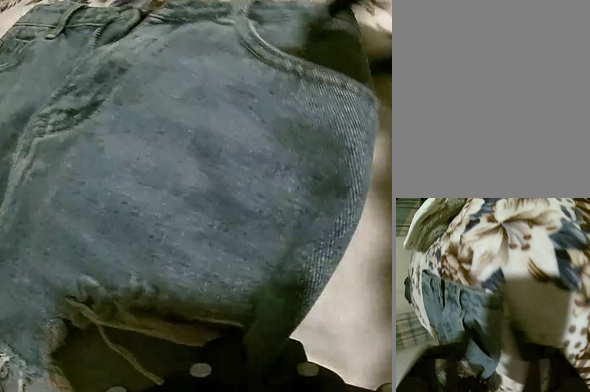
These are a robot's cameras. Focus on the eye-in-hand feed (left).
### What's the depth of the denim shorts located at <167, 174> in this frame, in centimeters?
13.8 cm

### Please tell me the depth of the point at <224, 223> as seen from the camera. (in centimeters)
12.3 cm

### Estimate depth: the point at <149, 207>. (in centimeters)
13.6 cm

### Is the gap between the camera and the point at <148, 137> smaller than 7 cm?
no

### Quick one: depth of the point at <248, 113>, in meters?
0.134 m

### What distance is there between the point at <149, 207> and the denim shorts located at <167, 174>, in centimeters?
1.8 cm

